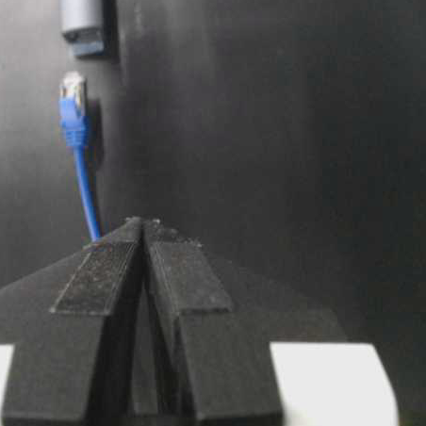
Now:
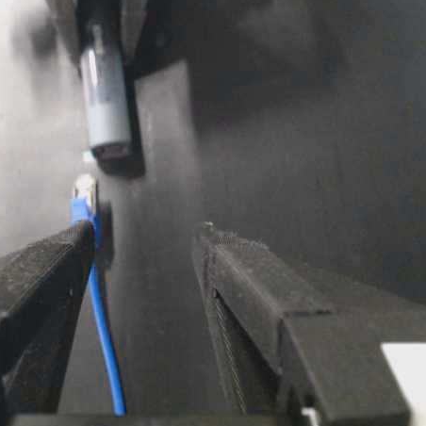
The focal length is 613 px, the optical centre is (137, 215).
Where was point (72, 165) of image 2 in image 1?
[57, 59]
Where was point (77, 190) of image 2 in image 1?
[65, 89]
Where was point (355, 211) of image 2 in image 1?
[342, 112]
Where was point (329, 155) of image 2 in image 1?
[320, 53]
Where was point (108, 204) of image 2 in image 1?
[97, 101]
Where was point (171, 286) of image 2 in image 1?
[159, 185]
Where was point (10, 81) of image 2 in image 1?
out of view
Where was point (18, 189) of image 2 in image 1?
[4, 85]
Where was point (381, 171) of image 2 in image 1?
[371, 71]
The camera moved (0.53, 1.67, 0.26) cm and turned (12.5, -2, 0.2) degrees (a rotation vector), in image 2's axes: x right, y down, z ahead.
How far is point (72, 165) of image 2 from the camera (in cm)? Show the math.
Match in image 1: (57, 59)
Lens distortion: small
Corrected for the turn = (57, 59) rotated by (-12.5, 2, -0.2) degrees = (81, 197)
Parallax in y = 197 - 165 = 32 px
Pixels from centre = 197 - 215 = -18 px
Depth = (focal length · move down - pixels from centre · move ahead) / parallax = (613 · 1.67 - (-18) · 0.26) / 32 = (1023.71 - (-4.68)) / 32 = 1028.39 / 32 = 32.1 cm
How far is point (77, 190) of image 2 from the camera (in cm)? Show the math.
Match in image 1: (65, 89)
Lens distortion: small
Corrected for the turn = (65, 89) rotated by (-12.5, 2, -0.2) degrees = (88, 225)
Parallax in y = 225 - 190 = 35 px
Pixels from centre = 225 - 215 = 10 px
Depth = (focal length · move down - pixels from centre · move ahead) / parallax = (613 · 1.67 - 10 · 0.26) / 35 = (1023.71 - 2.6) / 35 = 1021.11 / 35 = 29.2 cm
